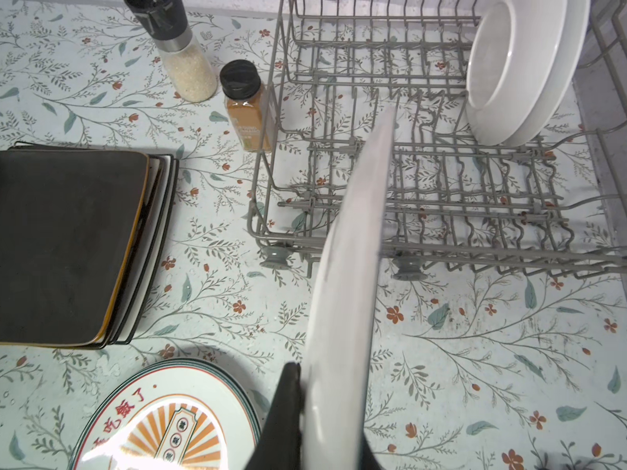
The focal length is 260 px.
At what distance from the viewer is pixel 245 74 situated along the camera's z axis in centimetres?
28.1

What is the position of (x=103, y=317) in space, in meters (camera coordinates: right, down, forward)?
(-0.202, 0.074, 0.254)

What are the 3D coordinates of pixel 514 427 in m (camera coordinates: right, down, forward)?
(0.202, 0.182, 0.270)

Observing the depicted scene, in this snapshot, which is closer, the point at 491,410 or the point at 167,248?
the point at 491,410

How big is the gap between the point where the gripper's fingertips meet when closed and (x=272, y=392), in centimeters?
22.1

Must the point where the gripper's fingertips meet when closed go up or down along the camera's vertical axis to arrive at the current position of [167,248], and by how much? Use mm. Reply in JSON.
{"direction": "up", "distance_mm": 33}

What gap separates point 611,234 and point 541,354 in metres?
0.18

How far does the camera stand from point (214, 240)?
335 millimetres

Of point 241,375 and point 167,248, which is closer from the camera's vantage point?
point 241,375

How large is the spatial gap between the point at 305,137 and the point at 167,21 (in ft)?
0.67

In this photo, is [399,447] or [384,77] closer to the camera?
[399,447]

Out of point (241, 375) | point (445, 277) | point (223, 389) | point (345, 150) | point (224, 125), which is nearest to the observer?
point (223, 389)

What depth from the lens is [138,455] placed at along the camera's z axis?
259 mm

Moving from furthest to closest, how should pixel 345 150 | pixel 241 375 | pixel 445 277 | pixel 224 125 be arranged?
pixel 224 125 > pixel 345 150 > pixel 445 277 > pixel 241 375

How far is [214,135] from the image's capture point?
0.39m

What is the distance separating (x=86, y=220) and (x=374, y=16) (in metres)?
0.51

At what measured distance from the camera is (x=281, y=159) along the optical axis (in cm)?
36.9

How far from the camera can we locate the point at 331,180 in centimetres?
35.6

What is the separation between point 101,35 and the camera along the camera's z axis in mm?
457

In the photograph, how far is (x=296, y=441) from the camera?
6.3 cm

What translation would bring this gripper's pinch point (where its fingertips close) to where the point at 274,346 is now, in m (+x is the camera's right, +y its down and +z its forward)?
(-0.042, 0.068, 0.201)

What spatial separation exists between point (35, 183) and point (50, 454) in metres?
0.27

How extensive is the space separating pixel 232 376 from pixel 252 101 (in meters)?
0.28

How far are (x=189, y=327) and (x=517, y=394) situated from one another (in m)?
0.36

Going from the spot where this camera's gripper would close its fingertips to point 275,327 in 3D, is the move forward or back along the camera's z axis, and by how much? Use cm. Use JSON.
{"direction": "forward", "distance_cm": 20.7}

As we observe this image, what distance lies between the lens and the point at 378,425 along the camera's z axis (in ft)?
0.90

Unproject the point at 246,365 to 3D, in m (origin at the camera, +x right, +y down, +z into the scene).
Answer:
(-0.074, 0.133, 0.291)
